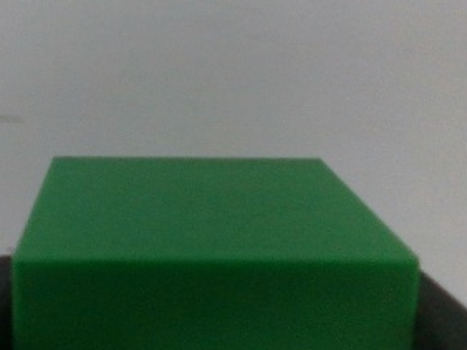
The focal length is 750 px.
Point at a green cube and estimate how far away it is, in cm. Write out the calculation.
Location: (216, 277)
Edges: (14, 289), (416, 289)
Size in the image = 416 - 14 = 402 px
True size ~ 5.5 cm
Distance from the camera = focal length * true size / size in the image = 750 * 5.5 / 402 = 10.3 cm
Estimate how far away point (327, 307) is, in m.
0.103
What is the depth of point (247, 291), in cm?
10.2
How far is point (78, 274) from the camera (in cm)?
9.9
